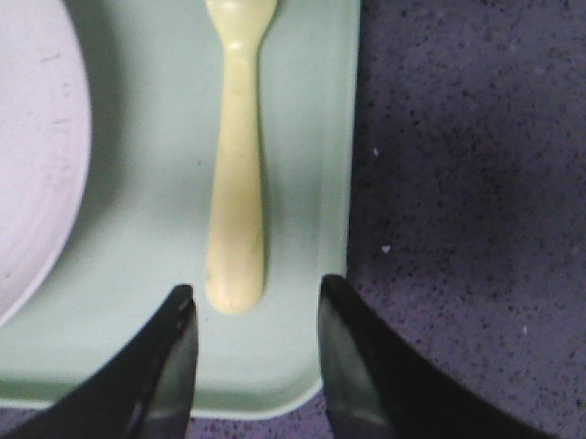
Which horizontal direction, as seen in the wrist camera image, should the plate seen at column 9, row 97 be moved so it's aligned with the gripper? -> right
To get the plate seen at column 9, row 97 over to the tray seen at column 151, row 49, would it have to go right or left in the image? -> right
